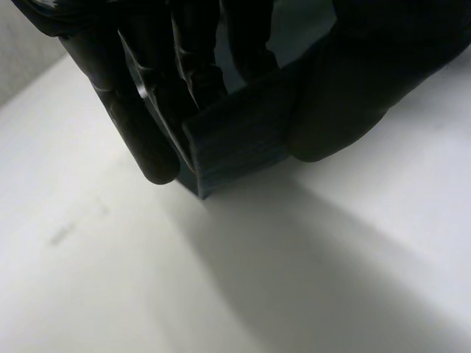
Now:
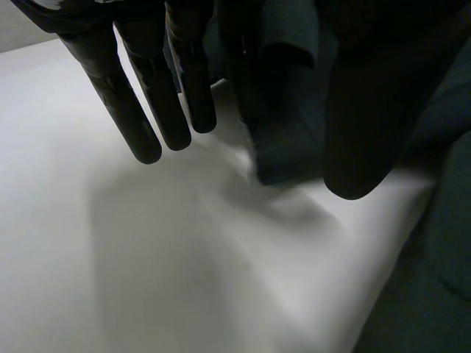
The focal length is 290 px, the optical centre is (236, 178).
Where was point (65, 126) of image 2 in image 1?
[88, 110]
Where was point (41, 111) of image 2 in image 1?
[72, 108]
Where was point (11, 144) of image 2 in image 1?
[66, 128]
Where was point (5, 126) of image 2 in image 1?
[58, 122]
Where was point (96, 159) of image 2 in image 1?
[109, 117]
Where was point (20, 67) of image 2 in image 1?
[46, 89]
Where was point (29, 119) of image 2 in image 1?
[68, 114]
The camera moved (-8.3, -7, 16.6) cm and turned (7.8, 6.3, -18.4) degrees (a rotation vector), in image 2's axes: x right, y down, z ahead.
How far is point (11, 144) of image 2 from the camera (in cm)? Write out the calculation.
Same point in image 1: (66, 128)
Lens distortion: small
Corrected for the turn = (66, 128) rotated by (-7.8, -6.3, 18.4) degrees = (46, 107)
Disparity in y = 107 - 144 = -37 px
Pixels from centre = 107 - 178 = -71 px
Depth = (focal length · move down - pixels from centre · move ahead) / disparity = (290 · (-7) - (-71) · 16.6) / (-37) = (-2030 - (-1178.6)) / (-37) = -851.4 / (-37) = 23.0 cm
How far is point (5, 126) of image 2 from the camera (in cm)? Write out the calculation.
Same point in image 1: (58, 122)
Lens distortion: small
Corrected for the turn = (58, 122) rotated by (-7.8, -6.3, 18.4) degrees = (40, 99)
Disparity in x = 40 - 5 = 35 px
Pixels from centre = 40 - 236 = -196 px
Depth = (focal length · move right - pixels from centre · move ahead) / disparity = (290 · (-8.3) - (-196) · 16.6) / 35 = (-2407 - (-3253.6)) / 35 = 846.6 / 35 = 24.2 cm
